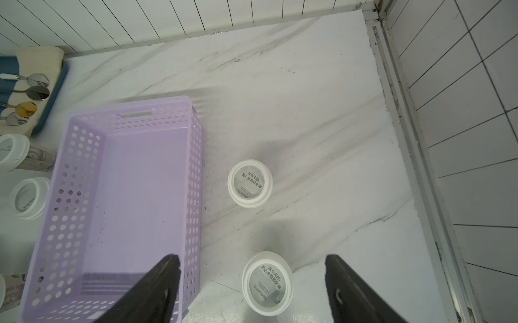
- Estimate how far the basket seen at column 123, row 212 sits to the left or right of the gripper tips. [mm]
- Left: 266 millimetres.
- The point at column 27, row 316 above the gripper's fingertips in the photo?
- No.
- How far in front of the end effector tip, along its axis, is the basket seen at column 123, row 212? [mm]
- 223 millimetres.
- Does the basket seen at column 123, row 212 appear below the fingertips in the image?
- No.
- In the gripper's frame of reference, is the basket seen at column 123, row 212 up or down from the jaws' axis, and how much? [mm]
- Down: 165 millimetres.
